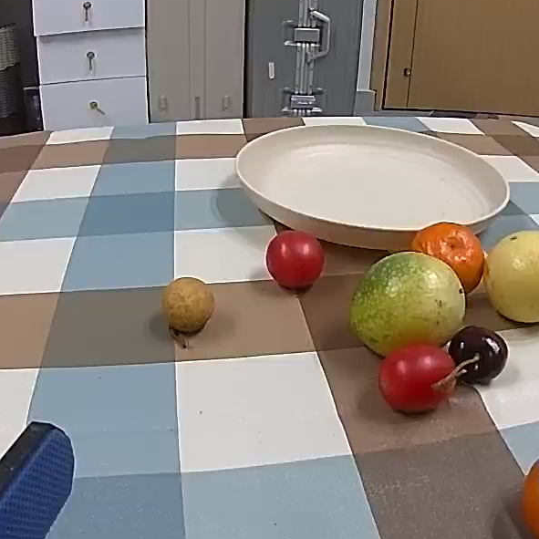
Is the red fruit at pixel x=295, y=261 under 5.6 cm wide? Reply YES or NO. -> YES.
If someone dragged the red fruit at pixel x=295, y=261 to the table stand suitcases at pixel x=307, y=15, would that drag bring the object closer to the camera or farther from it? -> Farther.
As the frame is displayed, does the red fruit at pixel x=295, y=261 sit down or up from the table stand suitcases at pixel x=307, y=15? -> Down.
